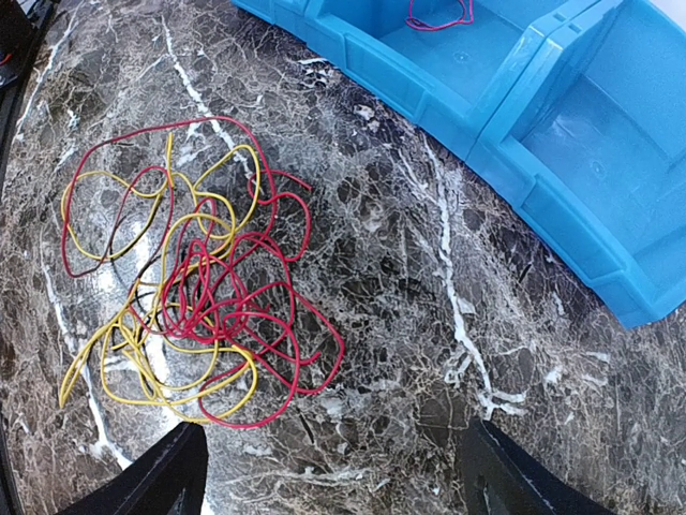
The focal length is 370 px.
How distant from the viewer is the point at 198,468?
8.8 cm

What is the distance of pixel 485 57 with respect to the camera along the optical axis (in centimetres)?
28.1

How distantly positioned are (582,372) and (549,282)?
64 millimetres

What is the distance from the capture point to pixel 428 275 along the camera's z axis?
8.48 inches

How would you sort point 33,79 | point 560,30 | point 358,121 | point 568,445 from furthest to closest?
point 33,79, point 358,121, point 568,445, point 560,30

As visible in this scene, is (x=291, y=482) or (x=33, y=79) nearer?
(x=291, y=482)

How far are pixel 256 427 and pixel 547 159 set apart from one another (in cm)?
27.3

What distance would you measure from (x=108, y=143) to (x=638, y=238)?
1.423 feet

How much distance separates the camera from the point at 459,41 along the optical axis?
0.944ft

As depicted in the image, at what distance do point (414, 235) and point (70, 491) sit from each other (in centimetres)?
28.4

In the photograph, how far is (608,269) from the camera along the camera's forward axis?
0.552 ft

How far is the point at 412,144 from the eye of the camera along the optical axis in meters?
0.248

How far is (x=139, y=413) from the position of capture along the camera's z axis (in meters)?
0.185

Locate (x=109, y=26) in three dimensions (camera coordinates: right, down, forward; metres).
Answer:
(-0.262, -0.272, 0.317)

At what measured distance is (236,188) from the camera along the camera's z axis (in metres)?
0.236

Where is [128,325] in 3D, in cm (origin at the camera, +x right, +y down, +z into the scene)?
(-12.8, 4.2, 20.3)

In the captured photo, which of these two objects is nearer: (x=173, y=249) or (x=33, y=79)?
(x=173, y=249)

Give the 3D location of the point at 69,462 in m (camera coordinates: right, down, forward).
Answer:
(-0.171, 0.133, 0.170)

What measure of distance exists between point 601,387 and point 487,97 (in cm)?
19.8

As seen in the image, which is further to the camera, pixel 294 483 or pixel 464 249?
pixel 464 249

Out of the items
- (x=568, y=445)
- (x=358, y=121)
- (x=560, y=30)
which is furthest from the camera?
(x=358, y=121)

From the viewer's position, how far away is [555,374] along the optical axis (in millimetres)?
193

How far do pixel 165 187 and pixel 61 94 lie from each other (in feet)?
0.662
